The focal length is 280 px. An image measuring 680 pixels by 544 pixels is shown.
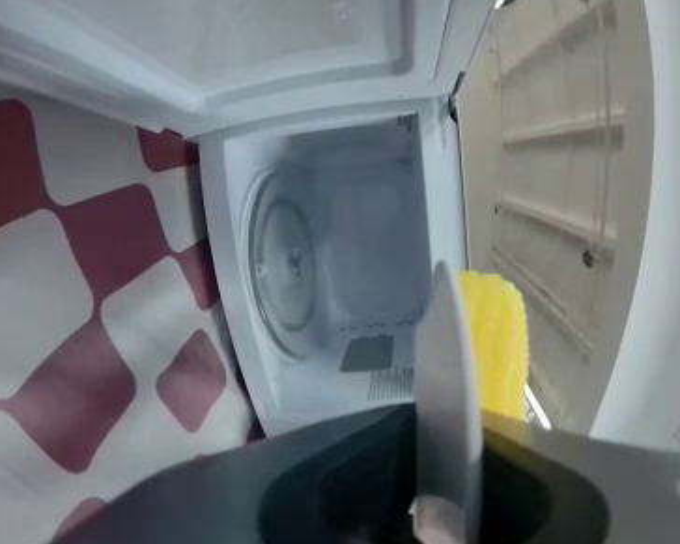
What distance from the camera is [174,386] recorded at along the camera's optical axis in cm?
23.0

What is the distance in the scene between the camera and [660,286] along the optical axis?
889 millimetres

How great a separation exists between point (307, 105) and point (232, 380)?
0.924ft

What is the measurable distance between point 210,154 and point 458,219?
9.22 inches

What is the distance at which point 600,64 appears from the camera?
5.536 feet

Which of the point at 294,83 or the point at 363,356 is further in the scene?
the point at 363,356

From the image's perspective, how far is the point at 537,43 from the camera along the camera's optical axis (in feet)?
8.425

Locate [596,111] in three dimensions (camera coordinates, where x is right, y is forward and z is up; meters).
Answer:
(2.673, 1.968, 1.802)

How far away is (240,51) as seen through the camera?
0.145 metres

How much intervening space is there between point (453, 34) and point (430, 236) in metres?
0.152

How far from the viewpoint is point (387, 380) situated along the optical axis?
0.325 metres

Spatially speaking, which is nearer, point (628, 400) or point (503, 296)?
point (503, 296)

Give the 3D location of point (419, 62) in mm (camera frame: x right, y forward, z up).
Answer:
(43, 146, 131)

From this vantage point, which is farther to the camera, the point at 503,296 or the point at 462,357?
the point at 503,296

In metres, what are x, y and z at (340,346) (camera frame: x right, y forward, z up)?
(-0.001, 0.441, -0.117)

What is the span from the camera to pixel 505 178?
4.457m

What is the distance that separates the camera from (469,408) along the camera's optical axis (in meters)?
0.073

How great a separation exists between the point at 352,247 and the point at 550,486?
0.478m

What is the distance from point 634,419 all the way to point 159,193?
2.819 metres

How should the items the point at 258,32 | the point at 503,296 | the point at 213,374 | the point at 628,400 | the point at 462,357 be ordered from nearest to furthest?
the point at 462,357, the point at 503,296, the point at 258,32, the point at 213,374, the point at 628,400

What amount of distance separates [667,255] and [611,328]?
532mm

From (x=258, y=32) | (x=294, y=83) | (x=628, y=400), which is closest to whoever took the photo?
(x=258, y=32)

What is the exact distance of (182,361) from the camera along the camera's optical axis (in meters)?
0.244
